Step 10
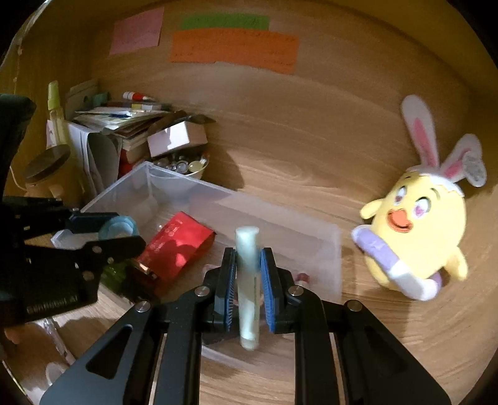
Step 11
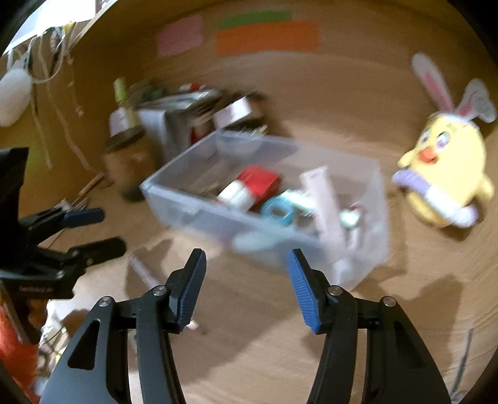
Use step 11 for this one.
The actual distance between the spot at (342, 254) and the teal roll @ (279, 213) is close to 119 millimetres.
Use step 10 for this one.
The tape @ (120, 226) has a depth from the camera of 143 millimetres.
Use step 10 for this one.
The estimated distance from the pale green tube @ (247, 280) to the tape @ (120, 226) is 119 millimetres.
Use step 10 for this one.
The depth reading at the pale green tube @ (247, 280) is 119 millimetres.
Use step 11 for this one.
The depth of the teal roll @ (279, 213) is 240 millimetres.
